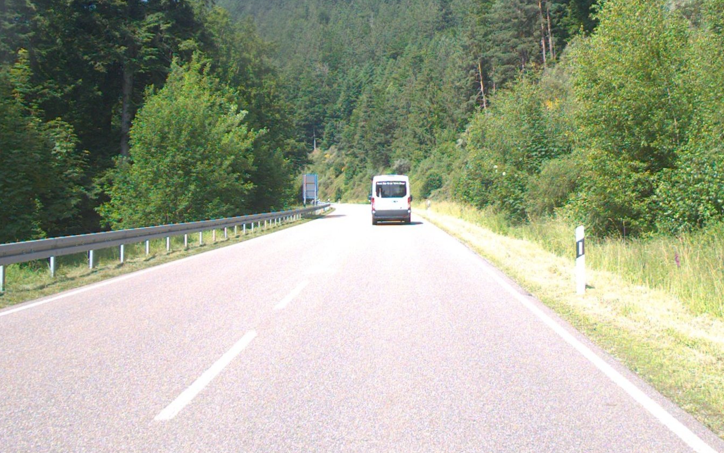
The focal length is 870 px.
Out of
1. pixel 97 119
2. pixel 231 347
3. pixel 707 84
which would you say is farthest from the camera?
pixel 97 119

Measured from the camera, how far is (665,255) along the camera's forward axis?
17.1 meters

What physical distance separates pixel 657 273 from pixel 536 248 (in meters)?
9.53

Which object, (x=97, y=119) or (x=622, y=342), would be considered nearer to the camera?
(x=622, y=342)

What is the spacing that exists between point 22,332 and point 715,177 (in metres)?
13.9

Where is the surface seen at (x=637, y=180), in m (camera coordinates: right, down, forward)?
(6.37, -1.00, 19.72)

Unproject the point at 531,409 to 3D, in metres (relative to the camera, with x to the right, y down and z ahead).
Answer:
(1.23, 1.26, 6.27)

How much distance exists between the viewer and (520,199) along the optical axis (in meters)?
34.6

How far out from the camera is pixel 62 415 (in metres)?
6.26

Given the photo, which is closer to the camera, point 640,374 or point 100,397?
point 100,397

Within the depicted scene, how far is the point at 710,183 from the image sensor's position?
1732cm

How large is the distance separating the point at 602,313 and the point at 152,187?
3201cm

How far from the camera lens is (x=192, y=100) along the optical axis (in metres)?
42.0

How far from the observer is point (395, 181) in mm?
43557

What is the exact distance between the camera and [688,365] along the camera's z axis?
26.0 feet

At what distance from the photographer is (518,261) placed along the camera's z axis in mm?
18952

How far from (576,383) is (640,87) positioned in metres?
13.5

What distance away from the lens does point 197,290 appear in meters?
14.4

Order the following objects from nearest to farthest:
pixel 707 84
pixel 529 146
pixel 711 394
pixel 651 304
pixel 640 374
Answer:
pixel 711 394 < pixel 640 374 < pixel 651 304 < pixel 707 84 < pixel 529 146

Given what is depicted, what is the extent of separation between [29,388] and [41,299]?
6648 mm

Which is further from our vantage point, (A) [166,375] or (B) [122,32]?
(B) [122,32]

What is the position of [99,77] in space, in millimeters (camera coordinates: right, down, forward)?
(-15702, -8542, 52872)

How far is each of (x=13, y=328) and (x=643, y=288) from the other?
919 centimetres
